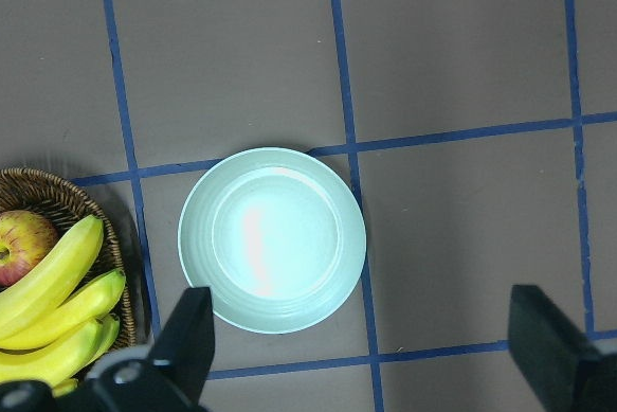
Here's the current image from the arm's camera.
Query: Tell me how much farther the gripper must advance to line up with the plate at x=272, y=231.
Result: About 14.1 in.
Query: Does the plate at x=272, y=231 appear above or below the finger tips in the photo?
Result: Above.
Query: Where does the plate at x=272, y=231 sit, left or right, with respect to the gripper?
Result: Left.
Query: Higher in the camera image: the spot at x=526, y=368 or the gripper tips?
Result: The gripper tips.
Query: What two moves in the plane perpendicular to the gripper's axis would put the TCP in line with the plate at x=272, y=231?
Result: 3.0 in to the left / 3.8 in down.
